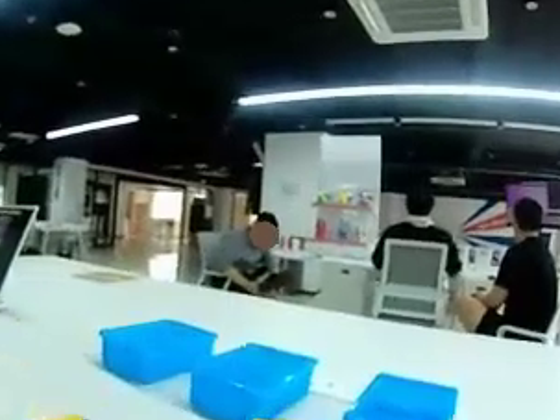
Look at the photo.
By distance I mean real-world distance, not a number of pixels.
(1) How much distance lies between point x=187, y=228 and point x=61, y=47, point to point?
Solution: 2.58m.
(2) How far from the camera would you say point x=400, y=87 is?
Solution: 3.78m.
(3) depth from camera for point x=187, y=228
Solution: 4.66m.
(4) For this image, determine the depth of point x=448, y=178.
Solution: 5.30m.
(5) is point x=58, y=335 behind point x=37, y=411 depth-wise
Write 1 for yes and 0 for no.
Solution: 1
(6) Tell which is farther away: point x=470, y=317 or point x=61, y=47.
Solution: Point x=61, y=47.
